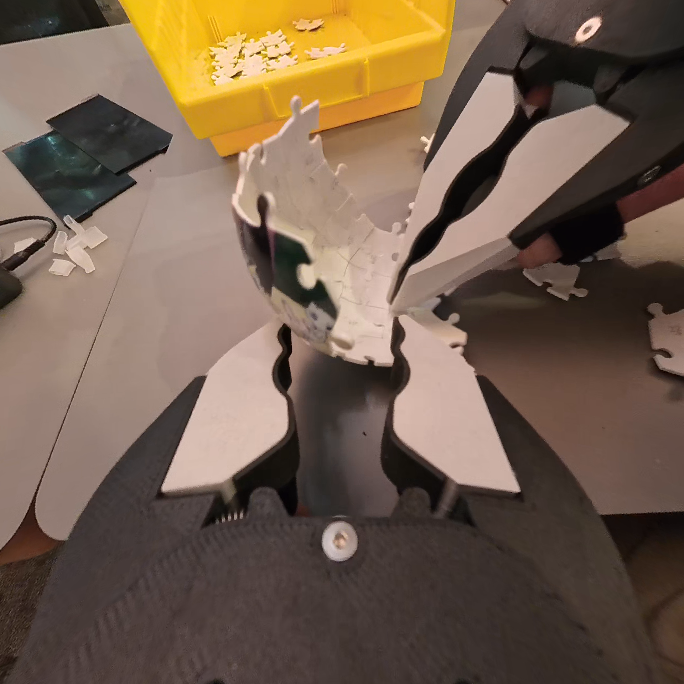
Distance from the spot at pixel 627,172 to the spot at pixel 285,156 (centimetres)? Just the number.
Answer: 12.1
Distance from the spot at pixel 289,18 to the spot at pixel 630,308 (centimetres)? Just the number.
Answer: 50.5
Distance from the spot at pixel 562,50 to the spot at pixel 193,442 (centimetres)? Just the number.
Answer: 16.7
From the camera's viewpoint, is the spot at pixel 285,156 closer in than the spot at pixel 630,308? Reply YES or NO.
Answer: YES
